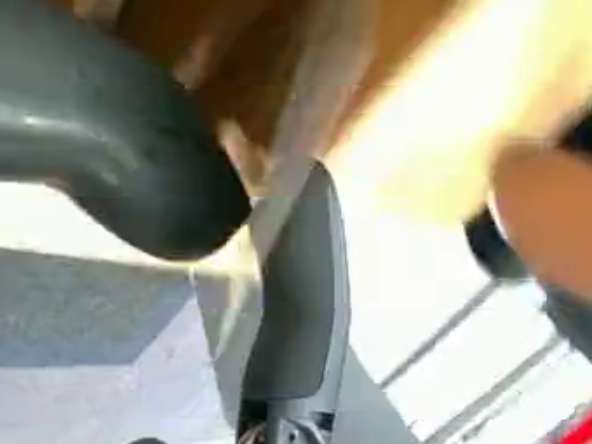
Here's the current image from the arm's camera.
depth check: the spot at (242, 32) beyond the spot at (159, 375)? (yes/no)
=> no
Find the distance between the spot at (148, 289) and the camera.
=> 1.95 metres
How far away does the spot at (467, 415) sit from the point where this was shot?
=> 3.37 metres
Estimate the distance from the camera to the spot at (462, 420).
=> 3.37 metres
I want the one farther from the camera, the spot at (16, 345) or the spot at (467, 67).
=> the spot at (16, 345)
